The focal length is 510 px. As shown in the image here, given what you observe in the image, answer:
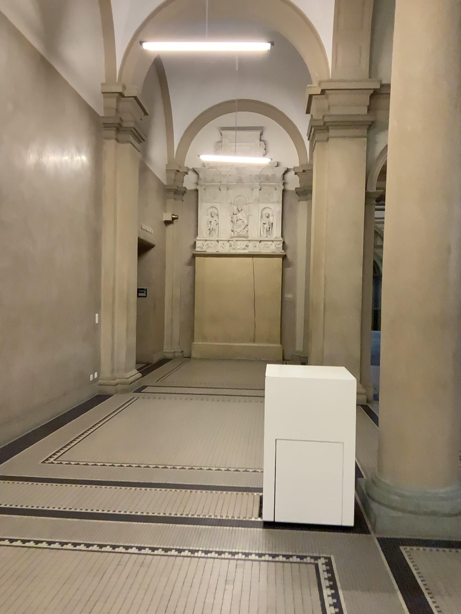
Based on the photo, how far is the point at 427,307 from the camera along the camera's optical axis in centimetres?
336

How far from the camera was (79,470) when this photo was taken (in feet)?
14.2

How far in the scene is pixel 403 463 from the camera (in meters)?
3.47

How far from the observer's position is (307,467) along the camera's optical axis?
3.39 m

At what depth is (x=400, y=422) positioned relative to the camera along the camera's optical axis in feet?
11.4

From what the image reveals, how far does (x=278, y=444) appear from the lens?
11.2 feet

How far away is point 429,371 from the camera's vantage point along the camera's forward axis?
3361mm

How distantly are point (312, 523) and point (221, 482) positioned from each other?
100 centimetres

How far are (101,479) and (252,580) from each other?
1.82m

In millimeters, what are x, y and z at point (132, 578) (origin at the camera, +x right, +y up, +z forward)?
(-531, -1459, 2730)

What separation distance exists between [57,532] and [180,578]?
3.12ft

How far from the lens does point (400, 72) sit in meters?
3.46

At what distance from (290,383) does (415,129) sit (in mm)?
1880

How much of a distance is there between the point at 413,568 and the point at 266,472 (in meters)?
1.02

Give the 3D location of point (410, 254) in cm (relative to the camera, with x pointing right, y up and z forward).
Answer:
(119, 34, 341)

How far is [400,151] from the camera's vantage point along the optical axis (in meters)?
3.43

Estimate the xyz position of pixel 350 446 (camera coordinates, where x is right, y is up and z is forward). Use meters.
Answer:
(0.78, -0.93, 3.37)
